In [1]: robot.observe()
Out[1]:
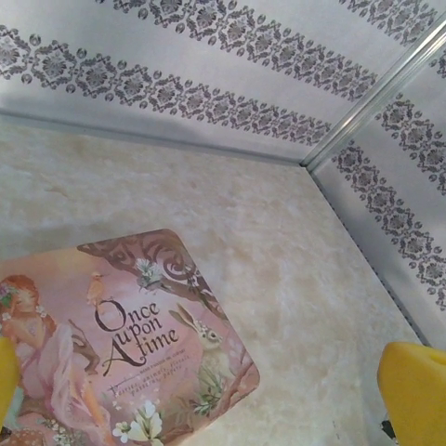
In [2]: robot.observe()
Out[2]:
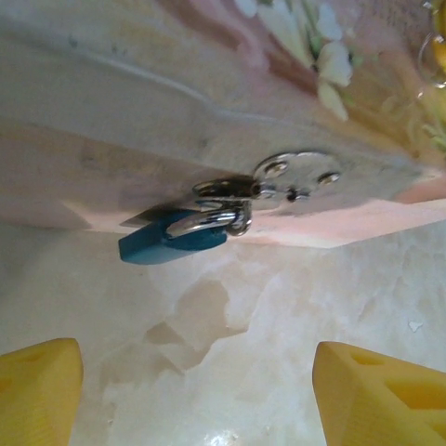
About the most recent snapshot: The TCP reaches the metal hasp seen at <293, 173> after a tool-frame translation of 2 centimeters to the right, 5 centimeters up and 0 centimeters forward.
